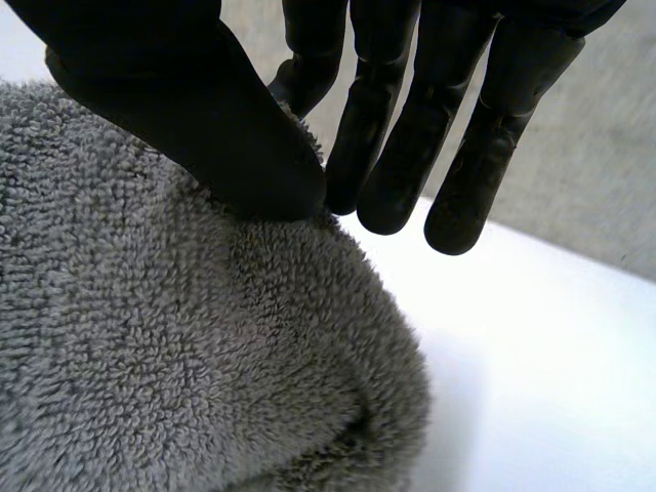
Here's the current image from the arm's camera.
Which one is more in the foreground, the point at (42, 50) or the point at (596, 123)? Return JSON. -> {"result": "point at (596, 123)"}
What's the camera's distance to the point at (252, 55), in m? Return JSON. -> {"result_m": 0.721}
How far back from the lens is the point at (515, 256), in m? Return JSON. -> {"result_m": 0.506}
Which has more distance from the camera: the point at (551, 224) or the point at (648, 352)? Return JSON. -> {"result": "point at (551, 224)"}
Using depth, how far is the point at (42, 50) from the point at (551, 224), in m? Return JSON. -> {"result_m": 0.890}
